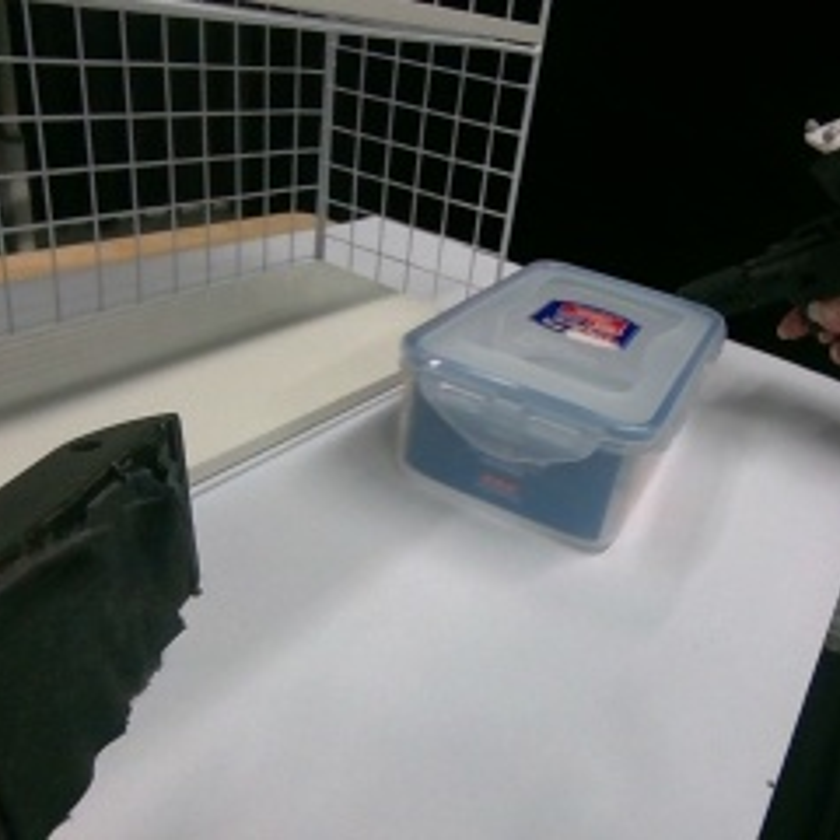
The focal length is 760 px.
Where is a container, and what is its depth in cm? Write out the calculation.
Location: (558, 397)
Opposite edges: (413, 329), (670, 439)
Size in the image = √((670 - 413)² + (439 - 329)²) = 280 px
Real size ≈ 12.6 cm
Distance from the camera = focal length × real size / size in the image = 760 × 12.6 / 280 = 34.2 cm
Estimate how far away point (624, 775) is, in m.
0.240
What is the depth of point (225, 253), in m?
0.574
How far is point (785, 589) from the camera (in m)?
0.339
